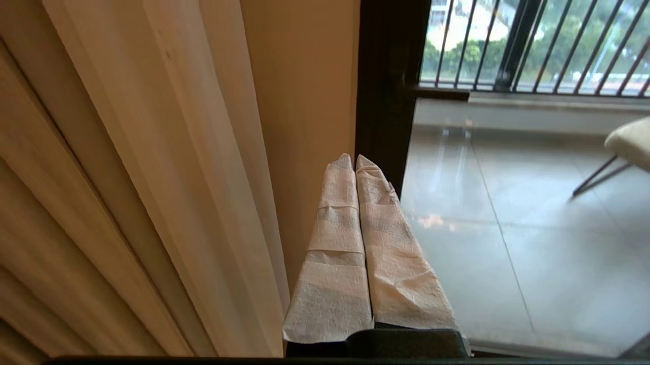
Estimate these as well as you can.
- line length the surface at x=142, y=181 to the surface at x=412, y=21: 16.8 in
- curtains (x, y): x=167, y=167
